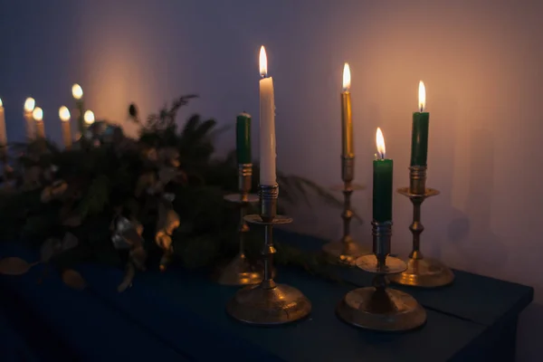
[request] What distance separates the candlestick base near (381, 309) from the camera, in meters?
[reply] 0.862
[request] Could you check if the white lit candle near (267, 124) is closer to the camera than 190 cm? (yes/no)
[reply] yes
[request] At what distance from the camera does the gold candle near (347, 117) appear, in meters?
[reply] 1.050
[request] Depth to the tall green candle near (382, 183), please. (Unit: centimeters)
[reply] 84.4
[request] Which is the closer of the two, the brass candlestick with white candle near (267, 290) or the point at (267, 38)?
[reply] brass candlestick with white candle near (267, 290)
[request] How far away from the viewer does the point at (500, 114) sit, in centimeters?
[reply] 100.1
